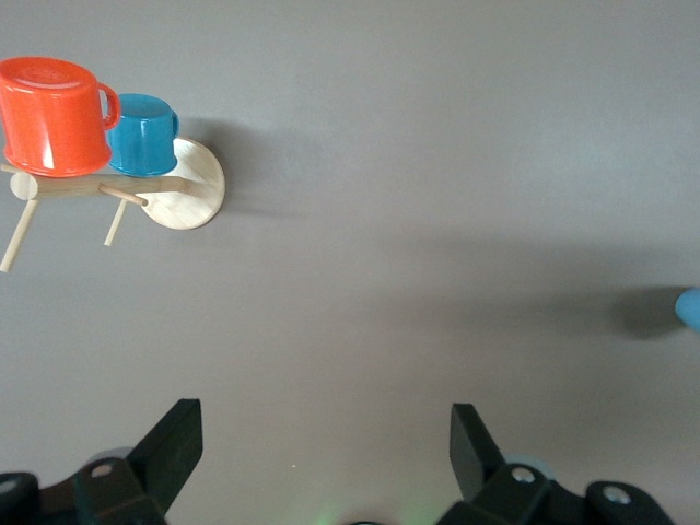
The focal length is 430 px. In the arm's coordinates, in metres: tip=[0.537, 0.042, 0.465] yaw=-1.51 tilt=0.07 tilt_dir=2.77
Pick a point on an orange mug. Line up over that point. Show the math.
Orange mug: at (53, 115)
Where the gripper would land: (355, 261)
Offset right in the picture ≈ -0.219 m
Offset up in the picture ≈ 0.157 m
Picture right, in the arm's axes = (cos(yaw), sin(yaw)) = (cos(-1.51), sin(-1.51)) = (0.061, -0.998)
Picture up, in the arm's axes = (-sin(yaw), cos(yaw)) = (0.998, 0.061)
Move = offset right × picture right + offset up × picture up = -0.219 × (0.061, -0.998) + 0.157 × (0.998, 0.061) = (0.143, 0.228) m
New position = tip + move = (0.537, 0.042) + (0.143, 0.228) = (0.680, 0.270) m
Length of the move = √(0.143² + 0.228²) = 0.269 m
Lined up before moving (within 0.02 m)? 0.269 ≥ 0.02, so no
